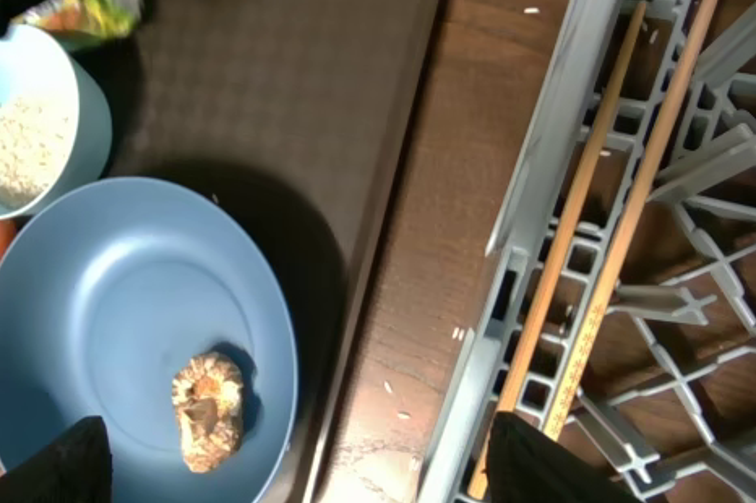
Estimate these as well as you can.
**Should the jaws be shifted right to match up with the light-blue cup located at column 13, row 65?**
Nope.

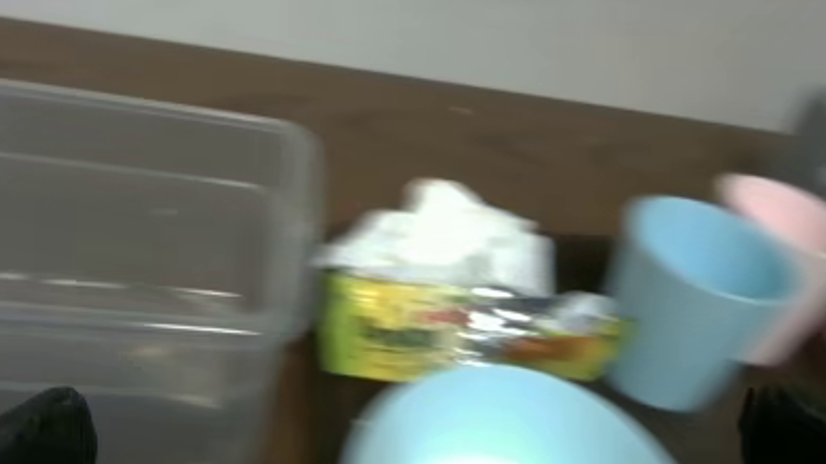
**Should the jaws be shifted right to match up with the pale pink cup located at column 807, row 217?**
Yep.

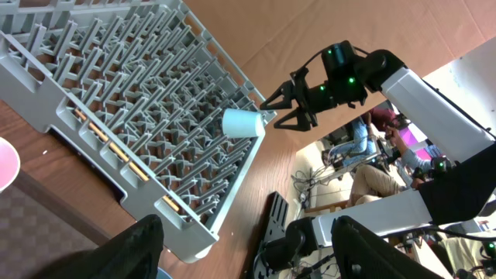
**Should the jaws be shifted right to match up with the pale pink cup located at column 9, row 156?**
Nope.

